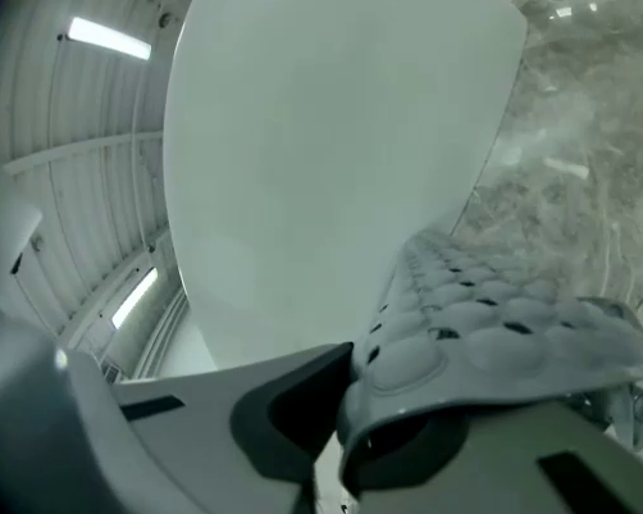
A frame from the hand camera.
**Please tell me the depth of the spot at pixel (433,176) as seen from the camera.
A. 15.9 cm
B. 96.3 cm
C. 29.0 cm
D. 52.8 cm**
C.

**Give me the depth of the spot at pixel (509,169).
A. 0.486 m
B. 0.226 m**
B.

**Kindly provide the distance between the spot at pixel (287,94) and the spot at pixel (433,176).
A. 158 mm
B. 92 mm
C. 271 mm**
C.

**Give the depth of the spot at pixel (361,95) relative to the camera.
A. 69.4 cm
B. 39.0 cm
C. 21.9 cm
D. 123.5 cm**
C.

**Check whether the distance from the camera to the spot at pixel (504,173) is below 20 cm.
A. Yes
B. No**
B.

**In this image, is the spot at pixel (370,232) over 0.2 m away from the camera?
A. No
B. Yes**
B.

